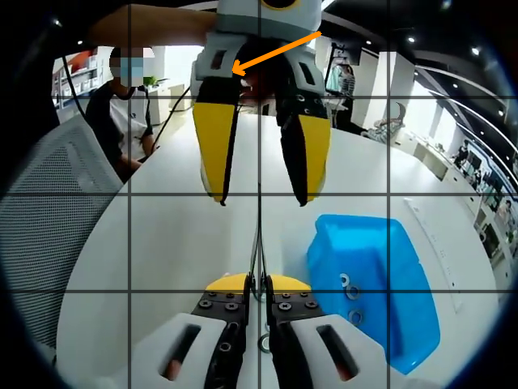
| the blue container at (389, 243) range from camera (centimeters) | 16.2 |
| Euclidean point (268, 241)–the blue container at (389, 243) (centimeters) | 15.4 |
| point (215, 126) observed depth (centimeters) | 7.5 |
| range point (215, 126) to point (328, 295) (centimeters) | 13.7 |
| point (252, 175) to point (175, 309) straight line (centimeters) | 22.5 |
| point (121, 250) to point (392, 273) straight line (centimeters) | 31.8 |
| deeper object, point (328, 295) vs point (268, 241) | point (268, 241) |
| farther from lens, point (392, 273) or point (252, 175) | point (252, 175) |
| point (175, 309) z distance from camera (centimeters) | 11.2 |
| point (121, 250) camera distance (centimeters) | 14.1 |
